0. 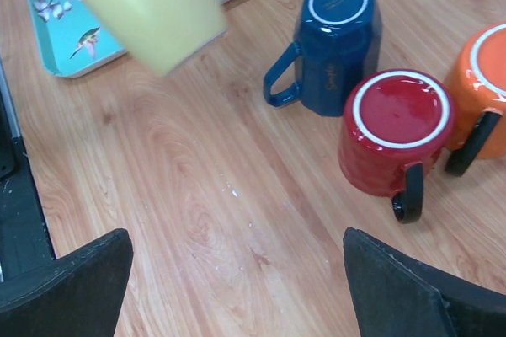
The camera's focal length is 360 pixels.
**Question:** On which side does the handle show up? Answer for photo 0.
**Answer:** Right

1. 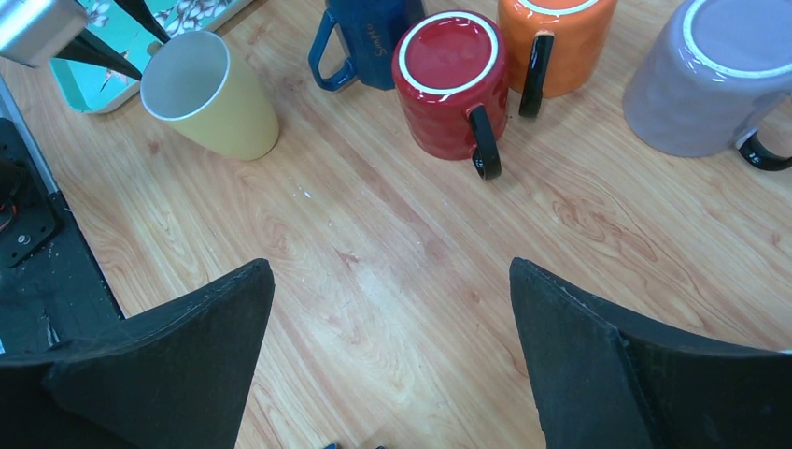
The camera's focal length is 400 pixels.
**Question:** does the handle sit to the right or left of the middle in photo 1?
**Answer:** Right

